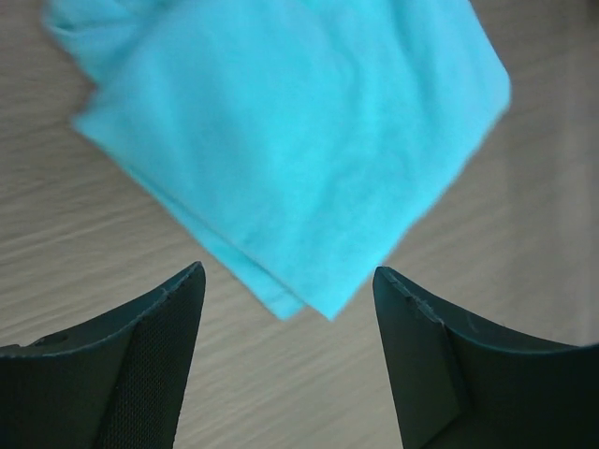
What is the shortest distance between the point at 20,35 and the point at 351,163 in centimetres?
18.7

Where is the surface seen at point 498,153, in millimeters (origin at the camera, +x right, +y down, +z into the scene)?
(174, -64, 320)

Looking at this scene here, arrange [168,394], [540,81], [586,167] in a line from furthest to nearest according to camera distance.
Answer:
[586,167] > [540,81] > [168,394]

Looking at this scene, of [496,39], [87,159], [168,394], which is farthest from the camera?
[496,39]

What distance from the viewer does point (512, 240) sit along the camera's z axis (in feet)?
1.156

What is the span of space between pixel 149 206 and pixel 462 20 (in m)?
0.224

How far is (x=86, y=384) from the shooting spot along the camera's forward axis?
6.3 centimetres

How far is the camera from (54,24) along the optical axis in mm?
176

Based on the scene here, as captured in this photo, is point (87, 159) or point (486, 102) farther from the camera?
point (486, 102)

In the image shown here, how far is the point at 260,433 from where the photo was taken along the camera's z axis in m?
0.278

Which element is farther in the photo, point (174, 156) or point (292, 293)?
point (292, 293)

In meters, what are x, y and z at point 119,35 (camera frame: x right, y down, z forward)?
(-0.091, -0.096, 0.182)

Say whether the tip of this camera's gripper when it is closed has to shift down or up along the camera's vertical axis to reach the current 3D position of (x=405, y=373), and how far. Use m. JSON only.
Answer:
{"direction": "down", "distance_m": 0.025}

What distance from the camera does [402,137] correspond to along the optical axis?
0.247 meters

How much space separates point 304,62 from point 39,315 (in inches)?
8.18

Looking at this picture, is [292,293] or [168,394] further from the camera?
[292,293]

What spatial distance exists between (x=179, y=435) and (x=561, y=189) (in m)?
0.408

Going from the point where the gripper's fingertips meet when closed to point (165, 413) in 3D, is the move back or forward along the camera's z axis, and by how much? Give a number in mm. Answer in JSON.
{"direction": "back", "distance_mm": 48}

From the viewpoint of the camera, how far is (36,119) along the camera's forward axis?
18.2 centimetres

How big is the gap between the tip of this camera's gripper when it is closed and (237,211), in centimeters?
8.5

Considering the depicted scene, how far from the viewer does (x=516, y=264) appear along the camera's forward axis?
0.362m

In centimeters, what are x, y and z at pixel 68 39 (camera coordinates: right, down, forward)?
(-11.4, -9.2, 17.9)

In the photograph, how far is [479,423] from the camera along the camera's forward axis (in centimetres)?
6.9

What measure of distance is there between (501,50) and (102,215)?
0.321m

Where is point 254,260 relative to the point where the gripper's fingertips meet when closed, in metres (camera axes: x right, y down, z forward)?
(-0.026, 0.003, 0.085)

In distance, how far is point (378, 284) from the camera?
0.140 m

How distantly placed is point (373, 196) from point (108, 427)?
0.208 meters
